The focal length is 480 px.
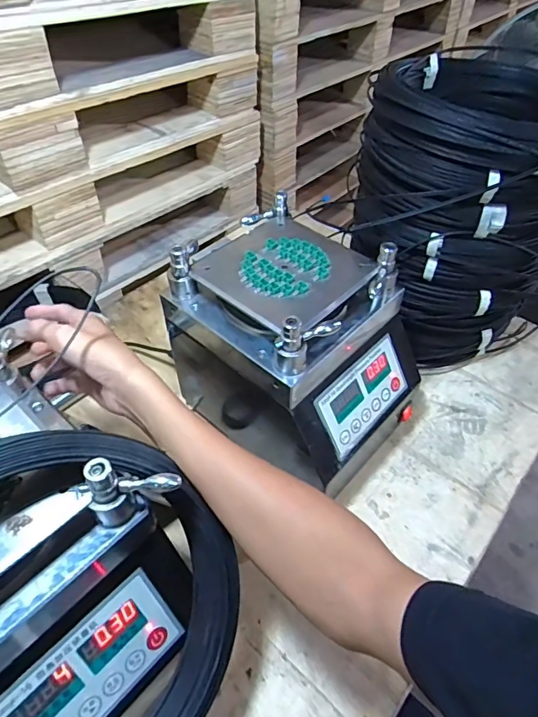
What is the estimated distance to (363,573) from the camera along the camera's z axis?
1.144 feet

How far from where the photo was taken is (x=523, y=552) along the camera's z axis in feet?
4.582

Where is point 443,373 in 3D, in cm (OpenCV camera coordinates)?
(30.3, 2.5, 81.9)

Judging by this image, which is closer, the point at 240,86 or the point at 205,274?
the point at 205,274

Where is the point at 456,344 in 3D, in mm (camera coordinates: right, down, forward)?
(312, -23, 781)

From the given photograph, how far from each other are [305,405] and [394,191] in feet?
1.096

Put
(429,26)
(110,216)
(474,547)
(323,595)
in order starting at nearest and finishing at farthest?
(323,595), (474,547), (110,216), (429,26)

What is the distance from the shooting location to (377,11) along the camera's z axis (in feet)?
4.011

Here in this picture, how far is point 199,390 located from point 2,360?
347 mm

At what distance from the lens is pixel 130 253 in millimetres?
1093

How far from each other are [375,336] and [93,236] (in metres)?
0.623

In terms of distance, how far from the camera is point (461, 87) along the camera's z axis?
79.5cm

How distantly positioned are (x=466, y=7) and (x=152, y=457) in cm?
187.3

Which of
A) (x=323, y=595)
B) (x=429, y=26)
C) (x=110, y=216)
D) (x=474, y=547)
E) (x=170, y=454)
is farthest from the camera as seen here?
(x=429, y=26)

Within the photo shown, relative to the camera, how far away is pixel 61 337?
429mm

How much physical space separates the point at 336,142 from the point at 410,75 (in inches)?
30.10

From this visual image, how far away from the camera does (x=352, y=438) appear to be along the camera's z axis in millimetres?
594

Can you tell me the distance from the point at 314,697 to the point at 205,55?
1.052 metres

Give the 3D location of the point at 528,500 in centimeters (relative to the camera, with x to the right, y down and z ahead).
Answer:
(81.2, 44.2, 147.7)

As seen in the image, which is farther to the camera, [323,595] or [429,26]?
[429,26]

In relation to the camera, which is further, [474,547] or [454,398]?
[454,398]

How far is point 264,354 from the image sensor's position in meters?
0.526

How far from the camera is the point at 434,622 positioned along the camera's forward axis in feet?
0.945
